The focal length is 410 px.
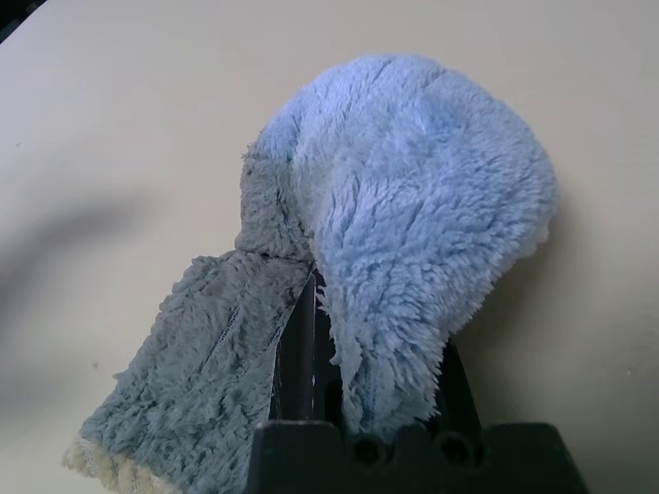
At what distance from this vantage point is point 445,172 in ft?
0.26

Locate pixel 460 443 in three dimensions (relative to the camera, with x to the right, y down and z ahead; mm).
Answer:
(22, 31, 64)

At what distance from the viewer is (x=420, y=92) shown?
0.292 ft

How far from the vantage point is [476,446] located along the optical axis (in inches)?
2.50

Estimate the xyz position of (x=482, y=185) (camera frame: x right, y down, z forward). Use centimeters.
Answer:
(3.1, -1.2, 7.8)

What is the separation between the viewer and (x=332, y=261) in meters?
0.08

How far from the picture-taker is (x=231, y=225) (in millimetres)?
183

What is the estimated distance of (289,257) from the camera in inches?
4.42

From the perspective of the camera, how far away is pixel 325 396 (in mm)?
75

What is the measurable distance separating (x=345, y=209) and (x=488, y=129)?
35mm

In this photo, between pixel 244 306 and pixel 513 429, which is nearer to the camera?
pixel 513 429

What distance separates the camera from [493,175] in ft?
0.26

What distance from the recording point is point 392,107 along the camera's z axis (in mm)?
90

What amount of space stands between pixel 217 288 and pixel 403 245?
0.188 ft

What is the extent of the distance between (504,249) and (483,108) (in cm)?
3.2

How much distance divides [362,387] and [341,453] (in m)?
0.01

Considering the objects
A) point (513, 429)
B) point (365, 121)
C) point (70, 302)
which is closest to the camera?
point (513, 429)

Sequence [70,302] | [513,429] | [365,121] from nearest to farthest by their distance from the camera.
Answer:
1. [513,429]
2. [365,121]
3. [70,302]

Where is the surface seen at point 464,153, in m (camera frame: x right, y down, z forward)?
(0.028, -0.019, 0.081)

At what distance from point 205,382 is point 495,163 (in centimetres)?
8.3

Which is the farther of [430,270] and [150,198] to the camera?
[150,198]

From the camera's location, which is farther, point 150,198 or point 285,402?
point 150,198

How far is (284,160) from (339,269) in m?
0.04
